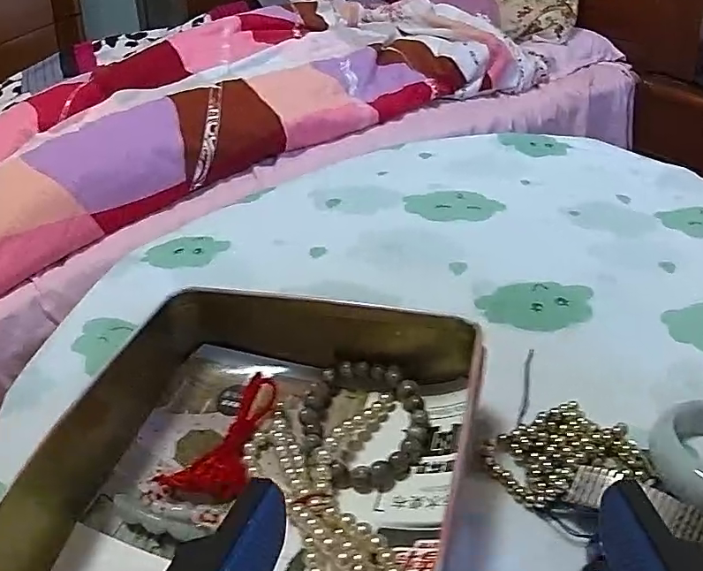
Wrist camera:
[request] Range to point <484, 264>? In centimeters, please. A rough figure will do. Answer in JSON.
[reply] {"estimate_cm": 32}
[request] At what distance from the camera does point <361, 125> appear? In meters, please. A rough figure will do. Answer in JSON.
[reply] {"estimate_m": 0.98}
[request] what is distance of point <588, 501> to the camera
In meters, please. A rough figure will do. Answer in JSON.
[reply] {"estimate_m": 0.17}
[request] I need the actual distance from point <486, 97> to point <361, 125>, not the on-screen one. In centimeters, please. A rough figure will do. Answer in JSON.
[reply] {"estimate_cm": 36}
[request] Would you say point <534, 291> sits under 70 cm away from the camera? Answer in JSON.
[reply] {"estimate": true}
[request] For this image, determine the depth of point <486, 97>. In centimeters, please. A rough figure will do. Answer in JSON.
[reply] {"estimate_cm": 116}
